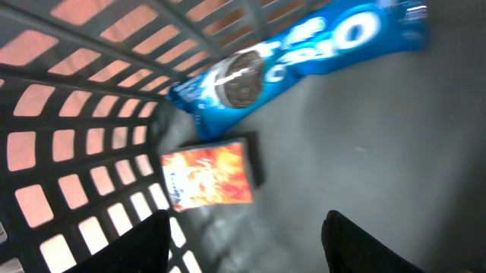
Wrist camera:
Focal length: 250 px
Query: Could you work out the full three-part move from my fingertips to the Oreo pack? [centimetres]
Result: right 7.8 cm, up 6.4 cm, forward 11.3 cm
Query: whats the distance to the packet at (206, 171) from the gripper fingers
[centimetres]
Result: 11.4 cm
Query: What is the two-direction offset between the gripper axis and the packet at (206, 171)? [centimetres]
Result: left 3.1 cm, down 4.3 cm
